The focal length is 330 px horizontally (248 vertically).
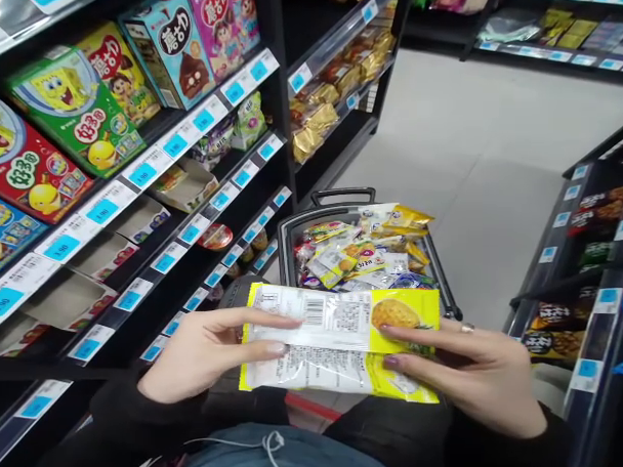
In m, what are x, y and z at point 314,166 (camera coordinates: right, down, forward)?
(0.001, -0.364, 1.471)

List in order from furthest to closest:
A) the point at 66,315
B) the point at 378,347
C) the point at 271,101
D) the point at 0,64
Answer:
the point at 271,101
the point at 66,315
the point at 0,64
the point at 378,347

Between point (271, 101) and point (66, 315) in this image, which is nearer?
point (66, 315)

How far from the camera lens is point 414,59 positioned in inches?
79.71

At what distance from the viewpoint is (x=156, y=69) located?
458 millimetres

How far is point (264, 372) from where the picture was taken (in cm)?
21.1

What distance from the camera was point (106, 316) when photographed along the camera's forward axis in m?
0.532

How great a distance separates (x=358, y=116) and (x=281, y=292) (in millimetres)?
1637

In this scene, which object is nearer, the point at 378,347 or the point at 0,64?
the point at 378,347

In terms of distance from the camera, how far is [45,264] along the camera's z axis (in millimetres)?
367

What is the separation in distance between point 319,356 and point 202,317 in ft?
0.296

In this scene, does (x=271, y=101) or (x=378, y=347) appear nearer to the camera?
(x=378, y=347)

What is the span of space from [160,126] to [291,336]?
0.446 meters

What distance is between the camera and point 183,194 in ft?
2.263

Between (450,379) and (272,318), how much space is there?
0.419ft

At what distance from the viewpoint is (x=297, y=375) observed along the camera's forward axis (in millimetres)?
204

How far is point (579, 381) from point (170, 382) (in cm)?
80.0

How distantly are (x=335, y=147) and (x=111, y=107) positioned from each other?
4.198 feet

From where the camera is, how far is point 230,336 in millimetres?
242

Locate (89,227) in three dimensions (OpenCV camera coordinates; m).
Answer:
(-0.291, -0.010, 0.406)

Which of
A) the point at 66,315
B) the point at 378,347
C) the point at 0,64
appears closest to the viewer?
the point at 378,347

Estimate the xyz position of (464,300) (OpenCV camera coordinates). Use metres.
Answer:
(0.540, 0.324, 1.211)

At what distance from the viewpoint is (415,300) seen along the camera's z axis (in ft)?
0.798
